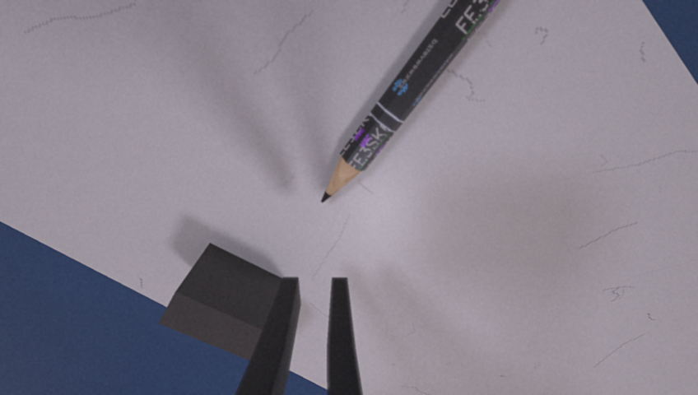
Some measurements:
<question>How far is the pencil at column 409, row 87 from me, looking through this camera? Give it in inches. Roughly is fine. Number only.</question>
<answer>4</answer>
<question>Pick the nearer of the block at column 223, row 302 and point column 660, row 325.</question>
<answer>block at column 223, row 302</answer>
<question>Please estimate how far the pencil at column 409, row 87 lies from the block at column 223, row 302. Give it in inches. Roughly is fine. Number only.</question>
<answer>4</answer>
